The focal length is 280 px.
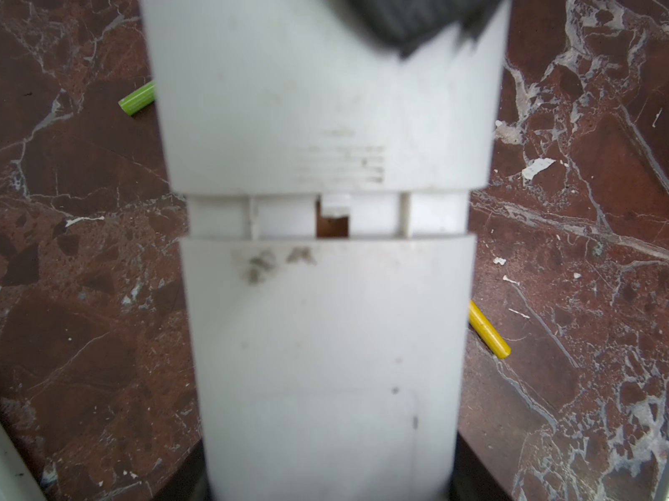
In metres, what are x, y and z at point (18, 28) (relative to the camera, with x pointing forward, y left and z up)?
(0.221, 0.247, 0.162)

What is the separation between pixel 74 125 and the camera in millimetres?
211

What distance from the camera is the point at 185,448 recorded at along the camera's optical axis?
18.2 centimetres

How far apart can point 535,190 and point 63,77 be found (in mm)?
366

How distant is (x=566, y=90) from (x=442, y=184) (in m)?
0.260

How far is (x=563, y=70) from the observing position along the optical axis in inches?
8.71

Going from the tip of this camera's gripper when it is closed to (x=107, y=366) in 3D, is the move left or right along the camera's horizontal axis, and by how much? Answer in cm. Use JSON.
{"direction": "left", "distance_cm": 15.1}

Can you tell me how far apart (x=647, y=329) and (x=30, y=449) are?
0.418m

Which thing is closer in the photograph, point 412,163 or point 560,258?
point 412,163

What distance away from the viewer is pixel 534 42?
22.4cm

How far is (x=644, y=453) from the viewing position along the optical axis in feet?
0.604

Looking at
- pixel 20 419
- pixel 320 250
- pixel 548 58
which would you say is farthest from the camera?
pixel 548 58

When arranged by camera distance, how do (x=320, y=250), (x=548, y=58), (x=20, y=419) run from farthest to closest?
(x=548, y=58), (x=20, y=419), (x=320, y=250)

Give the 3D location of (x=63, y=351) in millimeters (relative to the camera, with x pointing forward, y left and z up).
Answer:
(190, 181, -63)

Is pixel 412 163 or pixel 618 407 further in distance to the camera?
pixel 618 407

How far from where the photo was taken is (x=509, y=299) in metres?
0.197

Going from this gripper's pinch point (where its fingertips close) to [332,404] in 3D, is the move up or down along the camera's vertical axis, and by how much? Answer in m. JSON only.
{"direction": "up", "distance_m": 0.024}

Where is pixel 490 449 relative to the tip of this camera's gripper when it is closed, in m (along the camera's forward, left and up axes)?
(0.090, -0.102, -0.071)

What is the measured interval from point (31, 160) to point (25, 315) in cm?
10.4

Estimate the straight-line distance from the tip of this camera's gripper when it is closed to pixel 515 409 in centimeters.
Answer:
16.0

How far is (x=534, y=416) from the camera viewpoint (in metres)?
0.187

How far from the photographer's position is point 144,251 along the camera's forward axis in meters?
0.199

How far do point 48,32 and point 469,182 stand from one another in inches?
13.18

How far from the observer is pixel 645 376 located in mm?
191

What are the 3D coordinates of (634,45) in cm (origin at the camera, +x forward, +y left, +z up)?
(22.5, -24.2, 15.5)

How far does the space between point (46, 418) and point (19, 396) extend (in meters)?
0.023
